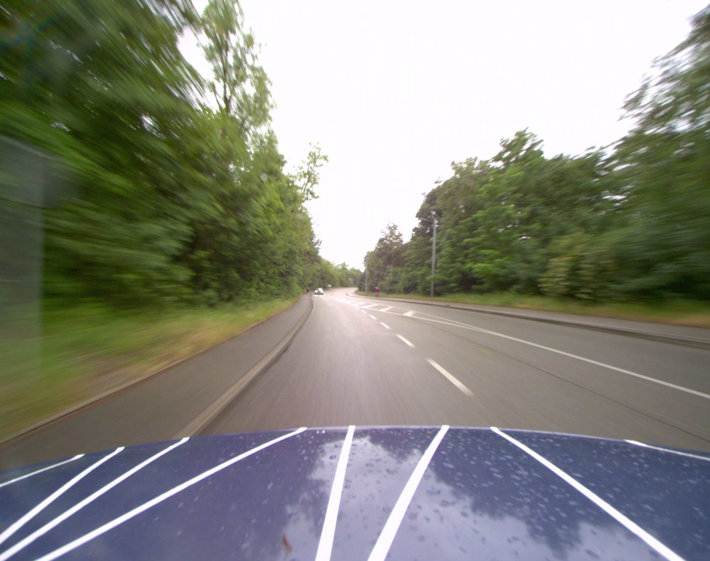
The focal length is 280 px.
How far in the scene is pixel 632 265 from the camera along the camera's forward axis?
11.1 m

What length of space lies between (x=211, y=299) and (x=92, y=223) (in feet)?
15.5

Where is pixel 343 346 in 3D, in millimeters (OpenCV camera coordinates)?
(-314, 1820, 7633)

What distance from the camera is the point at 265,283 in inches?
700

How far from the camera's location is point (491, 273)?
20.9m

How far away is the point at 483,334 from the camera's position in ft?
28.4

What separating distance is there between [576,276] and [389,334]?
38.3 feet

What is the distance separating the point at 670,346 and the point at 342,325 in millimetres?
9231

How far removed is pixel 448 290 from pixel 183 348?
2780 cm

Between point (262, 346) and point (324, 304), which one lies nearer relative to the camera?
point (262, 346)

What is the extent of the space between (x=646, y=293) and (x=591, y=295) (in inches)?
76.1

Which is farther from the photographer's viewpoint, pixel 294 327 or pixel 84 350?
pixel 294 327

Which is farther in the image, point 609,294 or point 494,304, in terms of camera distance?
point 494,304

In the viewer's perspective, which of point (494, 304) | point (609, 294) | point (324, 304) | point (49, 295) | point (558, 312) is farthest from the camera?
point (324, 304)

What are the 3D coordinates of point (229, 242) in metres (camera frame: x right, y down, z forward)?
(-4.37, -1.32, 9.62)

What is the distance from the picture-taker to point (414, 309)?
58.9 ft

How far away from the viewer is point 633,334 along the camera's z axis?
7.43 meters

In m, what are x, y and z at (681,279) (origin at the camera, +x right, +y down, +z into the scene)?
(11.37, -0.02, 9.74)

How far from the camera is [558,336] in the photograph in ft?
27.2

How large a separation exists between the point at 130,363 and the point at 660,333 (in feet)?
41.8

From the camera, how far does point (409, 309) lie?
18028 mm

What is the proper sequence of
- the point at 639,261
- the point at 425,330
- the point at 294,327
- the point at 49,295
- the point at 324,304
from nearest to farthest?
the point at 49,295 → the point at 425,330 → the point at 294,327 → the point at 639,261 → the point at 324,304

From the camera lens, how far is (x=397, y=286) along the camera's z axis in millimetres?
45584
